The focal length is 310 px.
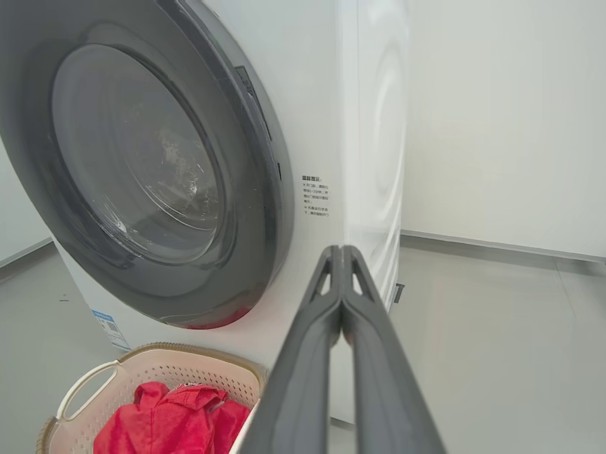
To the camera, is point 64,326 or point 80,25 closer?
point 80,25

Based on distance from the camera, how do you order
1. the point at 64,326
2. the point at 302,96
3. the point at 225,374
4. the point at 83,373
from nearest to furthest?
the point at 302,96, the point at 225,374, the point at 83,373, the point at 64,326

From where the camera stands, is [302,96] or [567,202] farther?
[567,202]

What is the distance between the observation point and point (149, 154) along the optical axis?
41.3 cm

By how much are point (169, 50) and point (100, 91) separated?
0.146 metres

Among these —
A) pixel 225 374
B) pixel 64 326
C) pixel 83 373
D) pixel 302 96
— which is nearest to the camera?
pixel 302 96

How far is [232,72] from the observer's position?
0.875ft

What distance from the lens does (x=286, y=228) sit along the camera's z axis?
0.338 meters

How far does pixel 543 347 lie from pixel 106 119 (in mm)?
884

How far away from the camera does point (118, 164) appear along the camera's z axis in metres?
0.432

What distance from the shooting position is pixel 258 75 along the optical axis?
29.1cm

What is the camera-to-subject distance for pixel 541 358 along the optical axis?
60.2cm

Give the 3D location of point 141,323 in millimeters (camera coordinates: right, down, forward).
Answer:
(-314, 187, 626)

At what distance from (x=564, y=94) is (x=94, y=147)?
92.0cm

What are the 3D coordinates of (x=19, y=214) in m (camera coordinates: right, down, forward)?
(-0.984, -0.045, 1.122)

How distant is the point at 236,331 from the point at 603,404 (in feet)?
2.179

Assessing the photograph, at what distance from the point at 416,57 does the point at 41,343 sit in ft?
3.845

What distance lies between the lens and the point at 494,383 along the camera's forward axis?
57.2 centimetres

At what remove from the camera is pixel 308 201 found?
332 millimetres

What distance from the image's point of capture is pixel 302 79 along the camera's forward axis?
276 mm

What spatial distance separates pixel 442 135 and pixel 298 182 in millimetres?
642

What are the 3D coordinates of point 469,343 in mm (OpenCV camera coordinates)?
(365, 259, 661)

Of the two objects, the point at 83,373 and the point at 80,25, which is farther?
the point at 83,373
